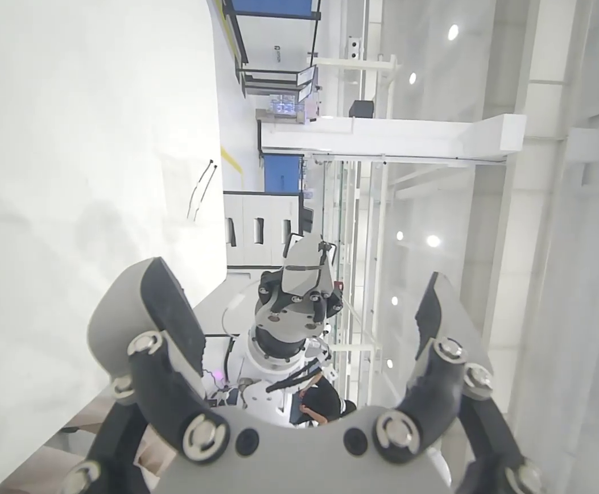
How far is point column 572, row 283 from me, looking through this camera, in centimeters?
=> 177.2cm
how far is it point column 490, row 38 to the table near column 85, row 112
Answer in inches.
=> 135.6in
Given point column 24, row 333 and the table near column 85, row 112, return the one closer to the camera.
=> Point column 24, row 333
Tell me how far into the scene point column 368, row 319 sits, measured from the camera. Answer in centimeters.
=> 454.3cm
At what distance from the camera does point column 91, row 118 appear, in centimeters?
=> 22.4cm
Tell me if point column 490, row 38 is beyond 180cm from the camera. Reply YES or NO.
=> YES
